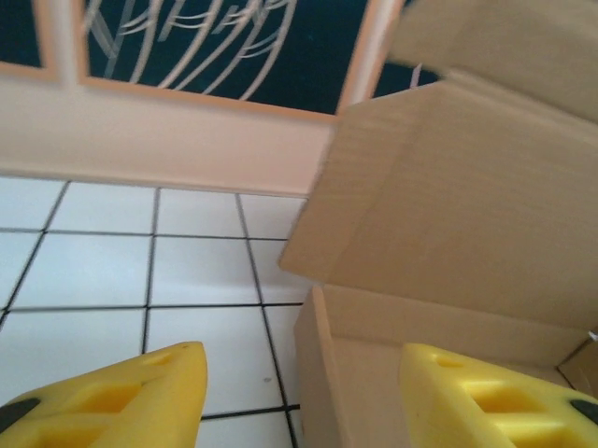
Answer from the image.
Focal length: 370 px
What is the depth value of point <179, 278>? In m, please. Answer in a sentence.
In camera coordinates, point <179, 278> has a depth of 0.345 meters.
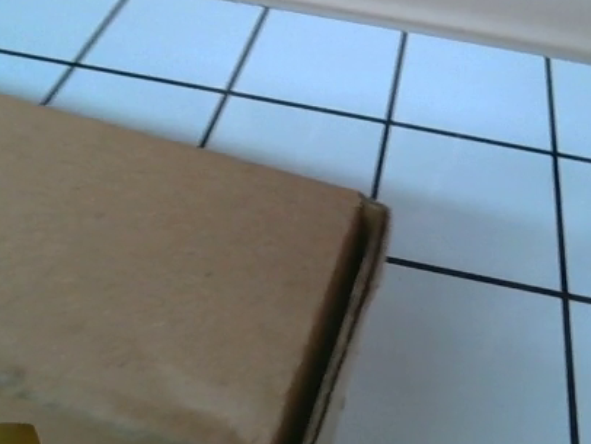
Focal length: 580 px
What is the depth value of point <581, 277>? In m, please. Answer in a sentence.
In camera coordinates, point <581, 277> has a depth of 0.280 meters.
